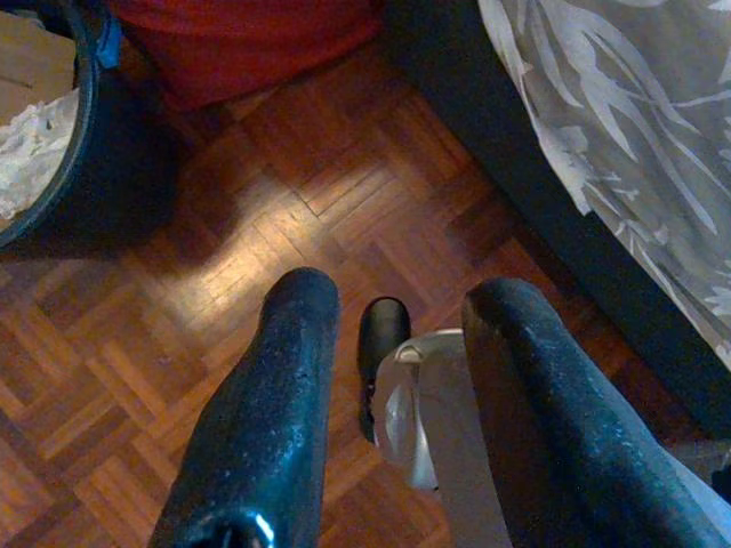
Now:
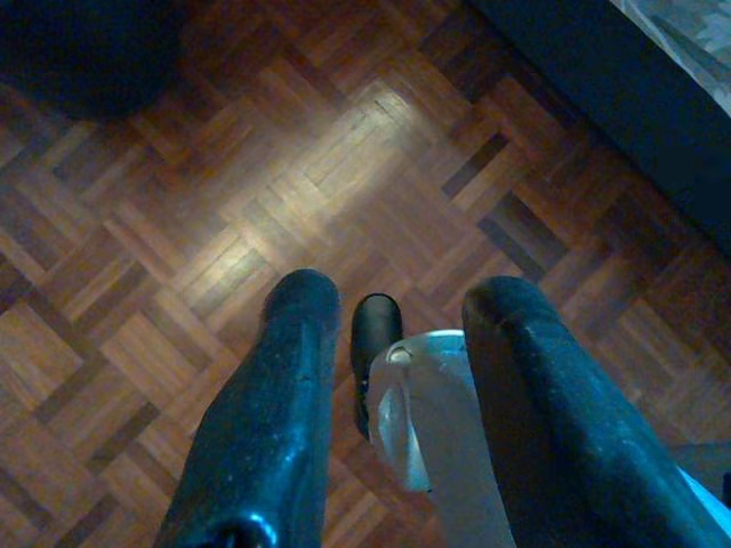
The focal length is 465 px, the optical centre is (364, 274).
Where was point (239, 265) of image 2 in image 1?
hidden
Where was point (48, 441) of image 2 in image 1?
out of view
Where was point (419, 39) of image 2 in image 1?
[425, 199]
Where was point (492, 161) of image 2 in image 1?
hidden
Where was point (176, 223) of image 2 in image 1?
[158, 374]
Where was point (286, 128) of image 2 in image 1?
hidden
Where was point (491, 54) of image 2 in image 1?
[499, 220]
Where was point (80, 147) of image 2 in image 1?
[66, 287]
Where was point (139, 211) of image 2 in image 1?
[122, 359]
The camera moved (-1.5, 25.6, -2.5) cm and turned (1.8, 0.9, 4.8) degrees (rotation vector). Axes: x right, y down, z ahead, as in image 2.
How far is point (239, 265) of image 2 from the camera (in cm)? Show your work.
Match in image 1: hidden, so can't triangulate
Depth: about 65.1 cm
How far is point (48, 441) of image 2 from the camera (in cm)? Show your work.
Match in image 1: out of view, so can't triangulate
Depth: about 62.9 cm
